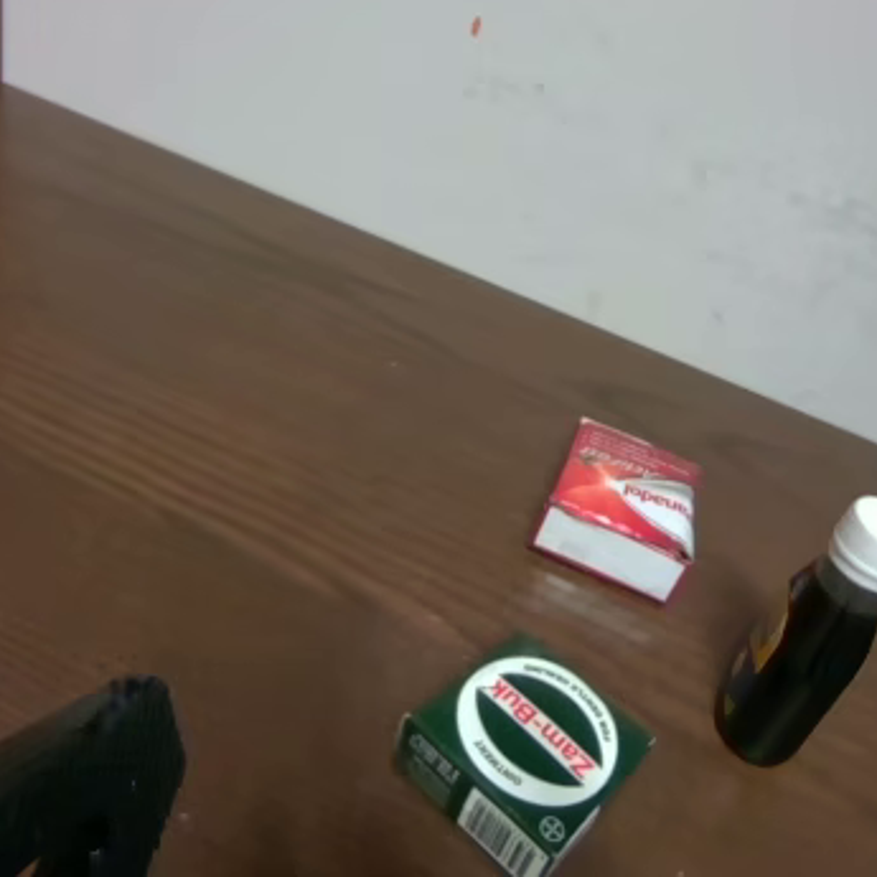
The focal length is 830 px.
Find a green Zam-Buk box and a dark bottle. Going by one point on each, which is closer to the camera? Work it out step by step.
Green Zam-Buk box: at (519, 748), depth ≈ 25.8 cm
Dark bottle: at (794, 664), depth ≈ 29.9 cm
Compare the depths: 25.8 < 29.9
Answer: green Zam-Buk box
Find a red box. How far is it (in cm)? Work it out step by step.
Position in the image: (621, 512)
Edge pixels: (558, 483), (692, 537)
Size in pixels = √((692 − 558)² + (537 − 483)²) = 144 px
True size ≈ 6.5 cm
Depth = focal length × true size / size in pixels = 830 × 6.5 / 144 = 37.5 cm
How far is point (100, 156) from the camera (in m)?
0.58
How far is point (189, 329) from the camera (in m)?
0.44
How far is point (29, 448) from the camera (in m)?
0.33
